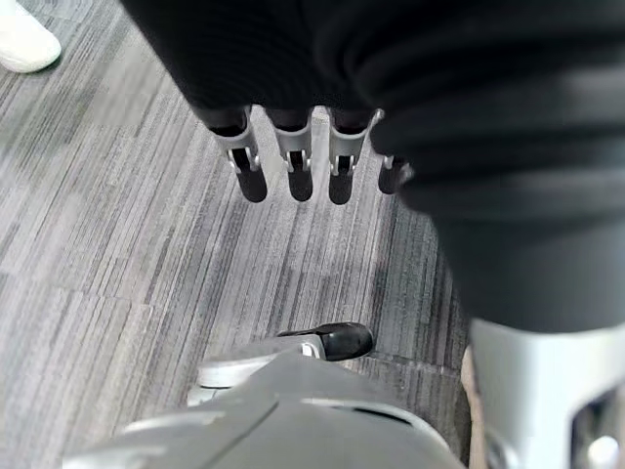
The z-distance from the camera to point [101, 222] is five hundred ninety-two millimetres.
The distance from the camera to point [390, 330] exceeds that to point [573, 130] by five hundred twenty millimetres.
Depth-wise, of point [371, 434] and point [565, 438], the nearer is point [565, 438].
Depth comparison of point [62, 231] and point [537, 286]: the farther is point [62, 231].
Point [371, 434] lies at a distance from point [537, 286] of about one hundred fourteen millimetres.
